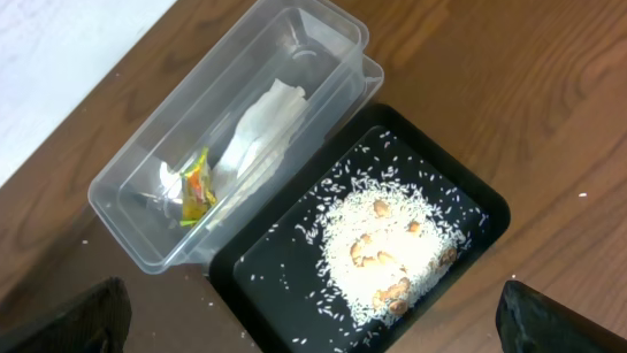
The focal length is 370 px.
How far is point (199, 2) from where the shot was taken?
21.94 inches

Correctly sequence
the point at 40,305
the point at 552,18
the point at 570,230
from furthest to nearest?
the point at 40,305
the point at 552,18
the point at 570,230

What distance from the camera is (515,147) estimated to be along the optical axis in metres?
0.398

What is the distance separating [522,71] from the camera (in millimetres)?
418

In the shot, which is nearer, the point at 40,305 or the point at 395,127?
the point at 395,127

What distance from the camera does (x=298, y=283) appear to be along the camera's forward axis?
411mm

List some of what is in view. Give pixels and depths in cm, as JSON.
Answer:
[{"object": "black tray", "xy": [277, 299], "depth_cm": 41.2}]

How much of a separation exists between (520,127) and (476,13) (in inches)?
6.06

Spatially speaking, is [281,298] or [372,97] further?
[372,97]

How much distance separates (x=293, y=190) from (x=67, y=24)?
0.373 m

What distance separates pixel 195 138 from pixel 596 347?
17.38 inches

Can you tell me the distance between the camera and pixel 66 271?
1.593ft

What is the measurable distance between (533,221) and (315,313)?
241mm

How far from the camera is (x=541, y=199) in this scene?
37.9 centimetres

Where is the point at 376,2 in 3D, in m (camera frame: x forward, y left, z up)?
(0.487, -0.083, 0.227)

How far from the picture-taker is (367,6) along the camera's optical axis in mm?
489

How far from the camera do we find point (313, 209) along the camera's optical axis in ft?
1.406

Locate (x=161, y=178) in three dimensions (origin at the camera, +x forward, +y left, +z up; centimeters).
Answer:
(45.1, 18.5, -0.3)
